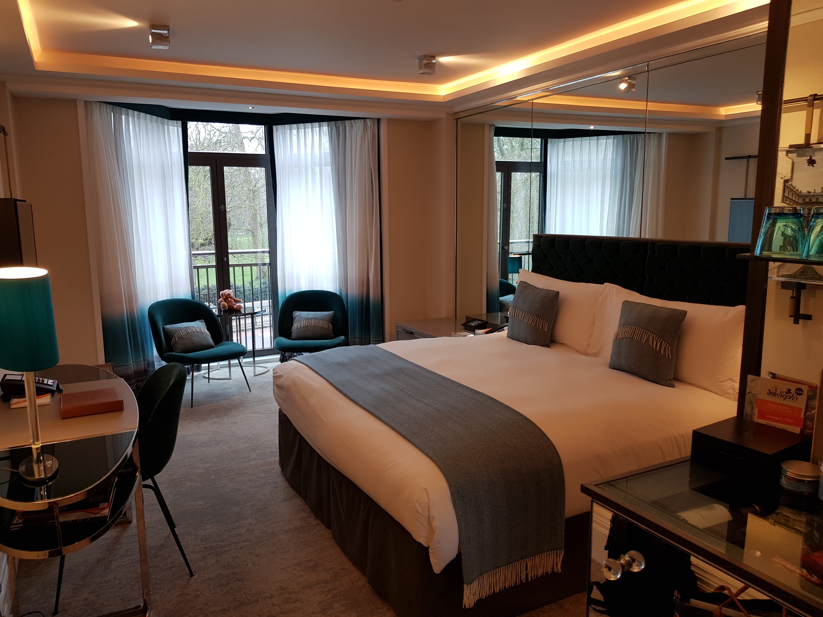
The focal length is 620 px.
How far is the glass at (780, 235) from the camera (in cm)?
120.0
